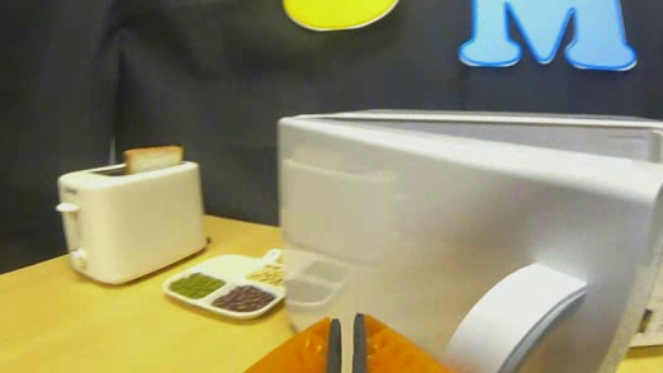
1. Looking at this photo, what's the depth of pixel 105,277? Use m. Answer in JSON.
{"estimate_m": 0.494}
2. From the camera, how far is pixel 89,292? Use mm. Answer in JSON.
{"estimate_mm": 475}
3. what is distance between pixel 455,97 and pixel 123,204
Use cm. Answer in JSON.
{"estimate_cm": 58.4}
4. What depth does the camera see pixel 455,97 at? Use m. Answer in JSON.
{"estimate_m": 0.713}
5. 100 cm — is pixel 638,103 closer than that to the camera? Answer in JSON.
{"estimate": true}
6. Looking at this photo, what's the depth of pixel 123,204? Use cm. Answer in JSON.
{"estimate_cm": 50.3}
